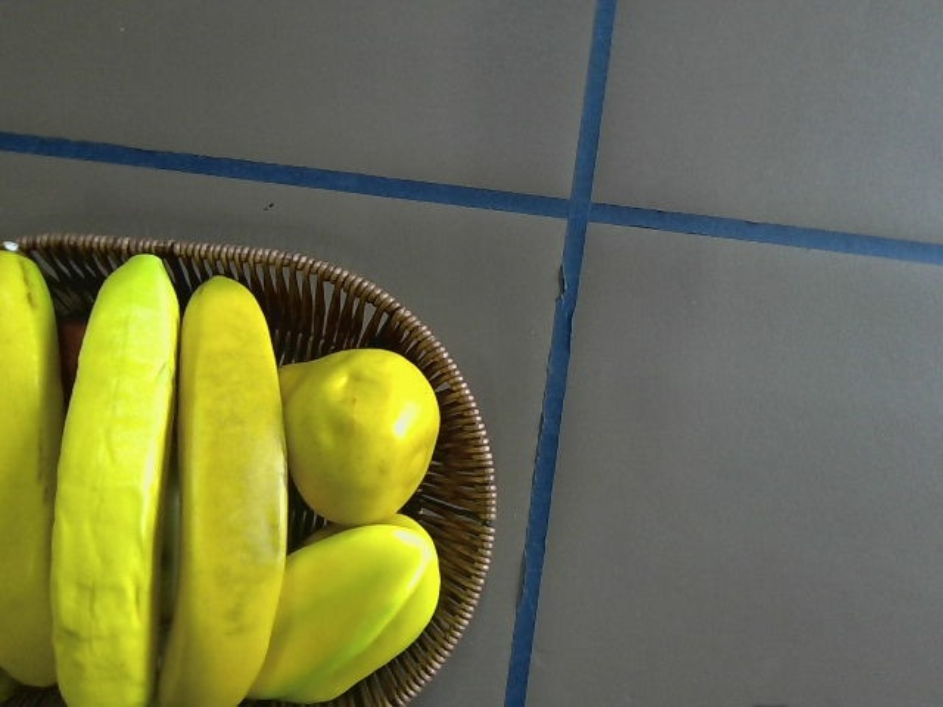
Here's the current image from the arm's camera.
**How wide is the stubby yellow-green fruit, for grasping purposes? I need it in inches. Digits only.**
2.4

